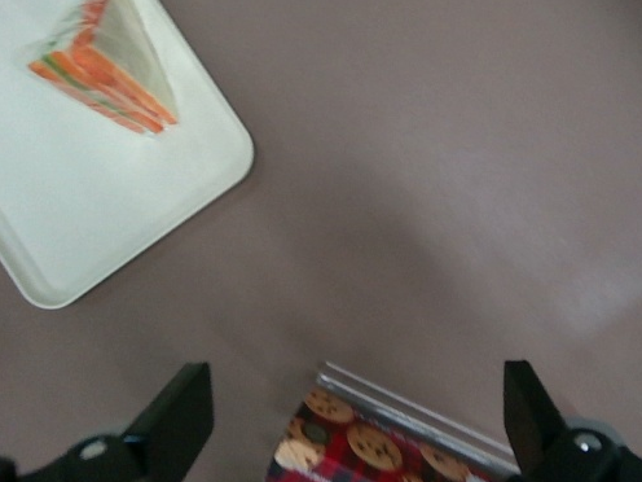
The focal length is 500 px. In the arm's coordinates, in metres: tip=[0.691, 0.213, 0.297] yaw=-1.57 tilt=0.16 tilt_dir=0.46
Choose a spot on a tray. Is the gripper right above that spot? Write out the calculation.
Tray: pixel (75, 193)
Spot straight below the gripper: (410, 258)
Offset right in the picture ≈ -0.323 m
Offset up in the picture ≈ 0.065 m
Picture right, in the arm's axes = (cos(yaw), sin(yaw)) = (cos(-1.57), sin(-1.57)) = (0.001, -1.000)
Picture up, in the arm's axes = (-sin(yaw), cos(yaw)) = (1.000, 0.001)
Move = offset right × picture right + offset up × picture up = -0.323 × (0.001, -1.000) + 0.065 × (1.000, 0.001) = (0.065, 0.323) m
New position = tip + move = (0.691, 0.213) + (0.065, 0.323) = (0.756, 0.536) m
Distance to move = √(0.065² + 0.323²) = 0.329 m
Lined up (within 0.02 m)? 0.329 ≥ 0.02, so no
